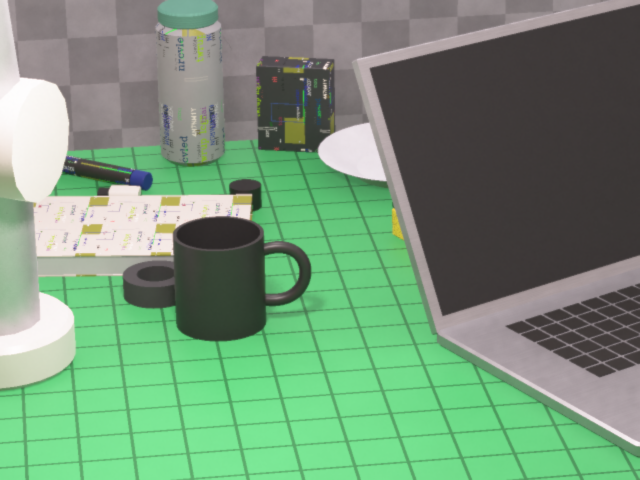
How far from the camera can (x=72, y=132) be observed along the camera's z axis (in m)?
2.564

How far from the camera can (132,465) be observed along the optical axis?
5.445ft

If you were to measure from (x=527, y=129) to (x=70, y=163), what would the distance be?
480mm

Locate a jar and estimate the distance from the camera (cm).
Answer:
(190, 82), 216.3 cm

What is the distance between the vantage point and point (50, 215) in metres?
2.044

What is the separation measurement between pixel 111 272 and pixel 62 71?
61.4 centimetres

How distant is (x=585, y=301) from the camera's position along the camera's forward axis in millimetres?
1875

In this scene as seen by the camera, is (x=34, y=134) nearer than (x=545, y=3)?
Yes

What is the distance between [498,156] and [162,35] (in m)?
0.412

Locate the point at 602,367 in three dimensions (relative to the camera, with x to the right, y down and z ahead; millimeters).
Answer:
(211, 95, 1764)

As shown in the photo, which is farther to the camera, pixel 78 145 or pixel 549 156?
pixel 78 145

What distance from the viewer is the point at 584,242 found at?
1913mm

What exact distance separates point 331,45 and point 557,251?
28.57 inches

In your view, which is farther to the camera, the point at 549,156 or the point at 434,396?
the point at 549,156

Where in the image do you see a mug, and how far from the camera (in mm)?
[227,277], 1826 mm

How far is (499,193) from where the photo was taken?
188.0 cm

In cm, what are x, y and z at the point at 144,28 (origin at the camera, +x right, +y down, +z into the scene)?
(-18.8, -22.6, 253.1)

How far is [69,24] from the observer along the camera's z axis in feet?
8.260

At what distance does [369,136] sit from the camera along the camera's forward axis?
2230 mm
